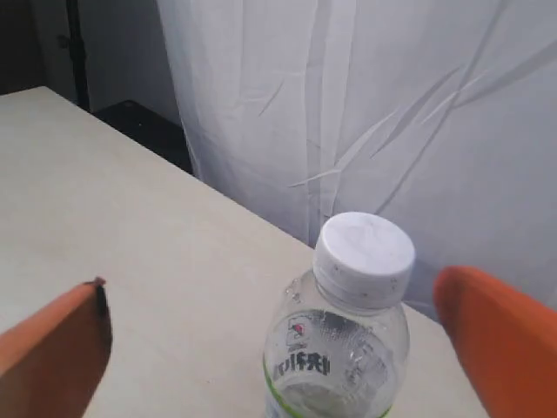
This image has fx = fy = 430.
* **viewer distance to the point at (236,223):** 0.530 m
* **less depth (the bottle at (344,349) vs the point at (200,91)):** the bottle at (344,349)
* **range to the point at (280,369):** 0.207 m
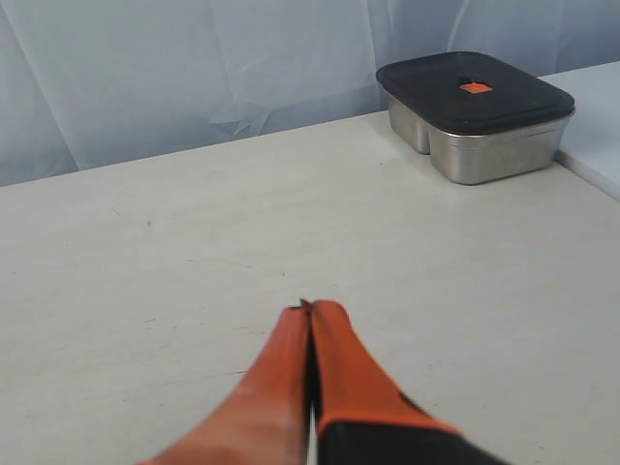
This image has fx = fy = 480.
* **viewer distance to the point at (246,307):** 0.383 m
* **less depth (the point at (528,55) vs the dark lid at (475,111)):** the dark lid at (475,111)
* **range to the point at (571,398):** 0.288 m
